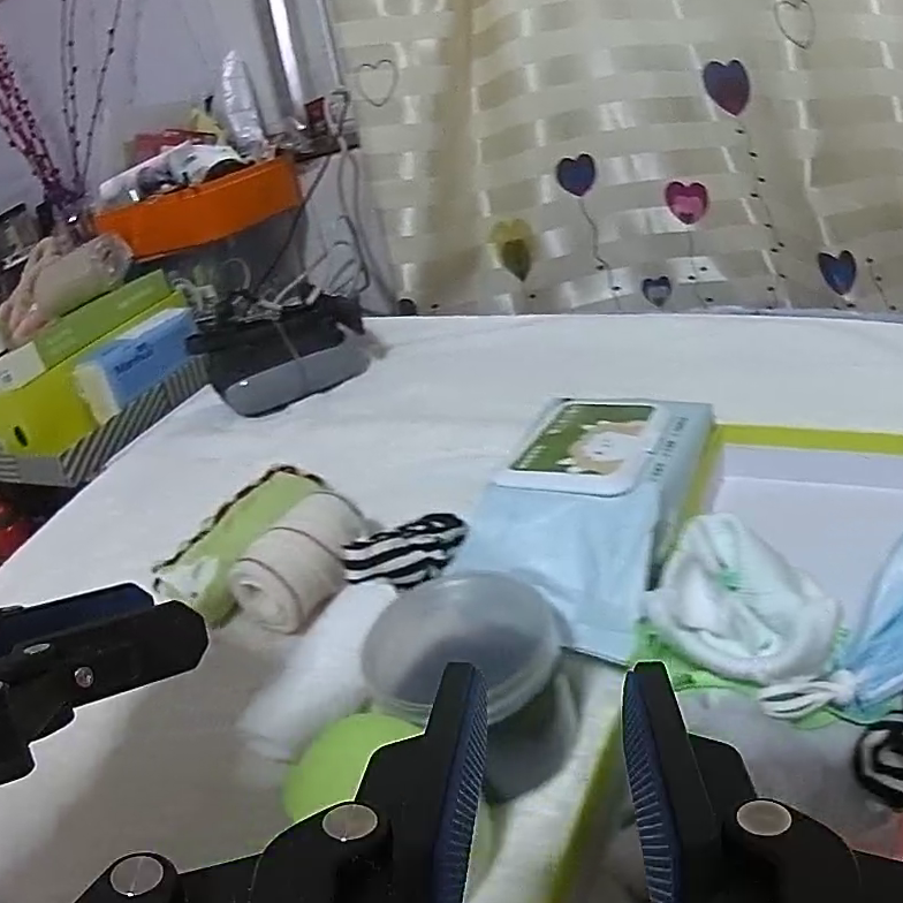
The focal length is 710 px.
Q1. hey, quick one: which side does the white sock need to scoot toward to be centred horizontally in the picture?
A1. left

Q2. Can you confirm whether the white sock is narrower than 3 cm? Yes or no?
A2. no

